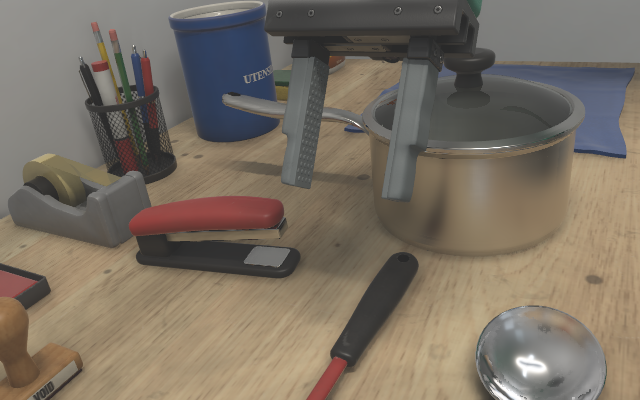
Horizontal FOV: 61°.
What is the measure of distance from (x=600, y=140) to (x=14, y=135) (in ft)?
2.11

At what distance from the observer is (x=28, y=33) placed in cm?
60.1

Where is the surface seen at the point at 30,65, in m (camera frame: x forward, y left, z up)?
(0.608, 0.322, 0.150)

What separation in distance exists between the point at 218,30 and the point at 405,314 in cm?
43.5

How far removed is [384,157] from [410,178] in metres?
0.16

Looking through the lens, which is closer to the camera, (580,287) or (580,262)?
(580,287)

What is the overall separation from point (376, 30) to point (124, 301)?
0.29m

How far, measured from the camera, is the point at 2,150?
592 mm

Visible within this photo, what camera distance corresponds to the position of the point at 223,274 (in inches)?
17.86

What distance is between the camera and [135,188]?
520 mm

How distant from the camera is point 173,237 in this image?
46.4 cm

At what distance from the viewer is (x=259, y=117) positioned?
2.369 ft

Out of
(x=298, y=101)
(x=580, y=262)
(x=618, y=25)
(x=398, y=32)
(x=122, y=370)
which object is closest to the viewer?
(x=398, y=32)

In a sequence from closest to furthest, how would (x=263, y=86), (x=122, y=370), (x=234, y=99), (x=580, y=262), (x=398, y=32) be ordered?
(x=398, y=32) → (x=122, y=370) → (x=580, y=262) → (x=234, y=99) → (x=263, y=86)

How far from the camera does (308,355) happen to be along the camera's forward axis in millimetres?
359

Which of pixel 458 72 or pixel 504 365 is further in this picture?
pixel 458 72

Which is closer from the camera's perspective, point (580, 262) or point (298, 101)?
point (298, 101)

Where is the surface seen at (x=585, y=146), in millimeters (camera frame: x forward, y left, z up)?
(582, -283, 57)

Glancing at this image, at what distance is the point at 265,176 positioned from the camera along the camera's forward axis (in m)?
0.62

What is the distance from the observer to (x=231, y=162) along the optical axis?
665 mm

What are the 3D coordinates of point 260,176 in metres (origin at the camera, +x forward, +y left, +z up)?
(0.620, 0.068, 0.027)

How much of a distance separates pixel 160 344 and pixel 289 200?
217 millimetres

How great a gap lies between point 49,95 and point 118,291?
0.31 m
